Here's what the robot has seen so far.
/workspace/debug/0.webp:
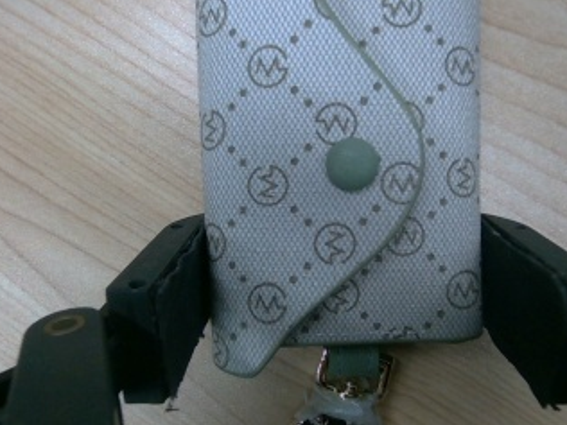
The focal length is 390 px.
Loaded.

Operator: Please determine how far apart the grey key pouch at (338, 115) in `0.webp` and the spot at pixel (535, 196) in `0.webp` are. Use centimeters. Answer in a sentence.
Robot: Measured in 3D, the distance from the grey key pouch at (338, 115) in `0.webp` to the spot at pixel (535, 196) in `0.webp` is 6.4 cm.
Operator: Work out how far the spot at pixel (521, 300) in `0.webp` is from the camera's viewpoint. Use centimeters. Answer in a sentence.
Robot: Seen from the camera, the spot at pixel (521, 300) in `0.webp` lies at a depth of 6.8 cm.
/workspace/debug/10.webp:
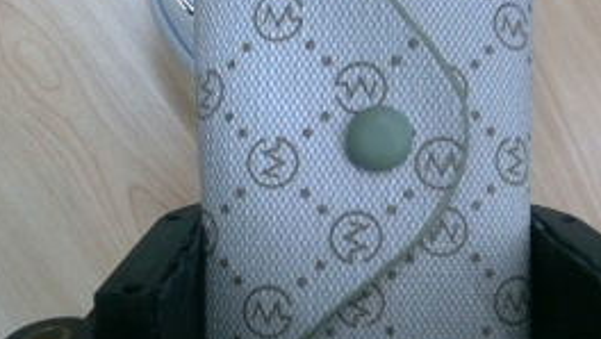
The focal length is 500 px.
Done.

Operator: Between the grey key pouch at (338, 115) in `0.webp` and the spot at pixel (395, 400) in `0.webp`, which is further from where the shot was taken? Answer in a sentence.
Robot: Of the spot at pixel (395, 400) in `0.webp` and the grey key pouch at (338, 115) in `0.webp`, the more remote from the camera is the spot at pixel (395, 400) in `0.webp`.
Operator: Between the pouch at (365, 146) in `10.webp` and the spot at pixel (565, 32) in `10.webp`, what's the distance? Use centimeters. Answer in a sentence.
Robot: A string stretched from the pouch at (365, 146) in `10.webp` to the spot at pixel (565, 32) in `10.webp` would measure 25.5 cm.
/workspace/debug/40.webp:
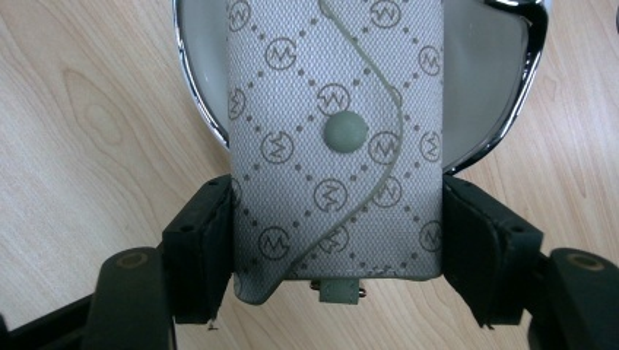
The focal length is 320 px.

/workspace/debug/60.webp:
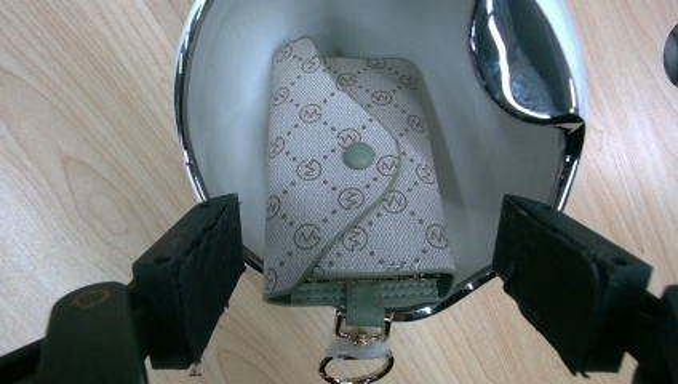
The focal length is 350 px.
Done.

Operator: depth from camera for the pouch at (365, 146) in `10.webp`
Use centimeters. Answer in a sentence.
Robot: The pouch at (365, 146) in `10.webp` is at a depth of 7.8 cm.
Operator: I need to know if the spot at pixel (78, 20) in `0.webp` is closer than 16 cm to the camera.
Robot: Yes.
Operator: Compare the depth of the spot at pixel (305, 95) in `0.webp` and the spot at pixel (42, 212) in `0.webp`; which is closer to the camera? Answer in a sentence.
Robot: Of the spot at pixel (305, 95) in `0.webp` and the spot at pixel (42, 212) in `0.webp`, the shallower in depth is the spot at pixel (305, 95) in `0.webp`.
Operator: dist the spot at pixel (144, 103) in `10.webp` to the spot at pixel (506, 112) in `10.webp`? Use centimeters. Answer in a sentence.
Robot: The distance from the spot at pixel (144, 103) in `10.webp` to the spot at pixel (506, 112) in `10.webp` is 18.3 cm.
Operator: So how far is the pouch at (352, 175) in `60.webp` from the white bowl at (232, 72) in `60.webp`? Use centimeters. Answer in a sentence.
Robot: The vector from the pouch at (352, 175) in `60.webp` to the white bowl at (232, 72) in `60.webp` has a length of 6.6 cm.
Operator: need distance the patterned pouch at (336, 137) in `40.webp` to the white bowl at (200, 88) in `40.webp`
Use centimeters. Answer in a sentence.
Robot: In the real scene, the patterned pouch at (336, 137) in `40.webp` and the white bowl at (200, 88) in `40.webp` are separated by 6.7 cm, point to point.
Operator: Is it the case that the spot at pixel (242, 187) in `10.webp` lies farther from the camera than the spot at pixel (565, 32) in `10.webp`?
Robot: No.
